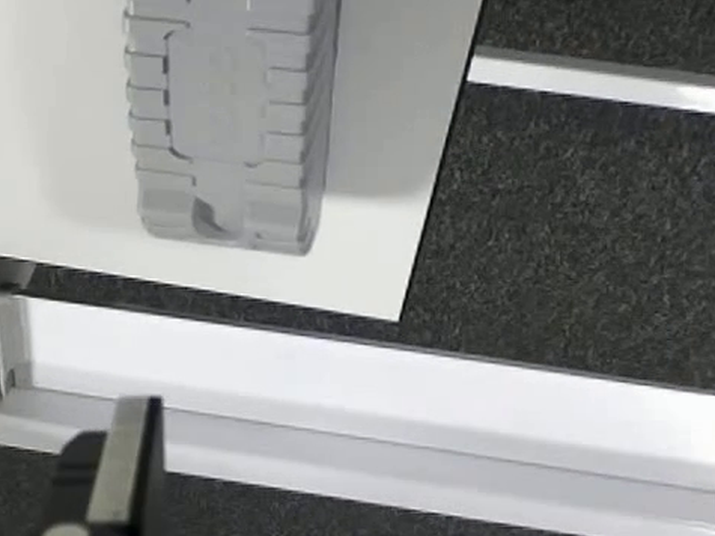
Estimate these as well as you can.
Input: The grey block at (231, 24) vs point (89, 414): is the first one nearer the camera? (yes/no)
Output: Yes
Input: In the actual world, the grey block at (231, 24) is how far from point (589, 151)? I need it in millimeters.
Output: About 996 mm
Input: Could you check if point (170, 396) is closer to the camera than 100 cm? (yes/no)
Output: Yes
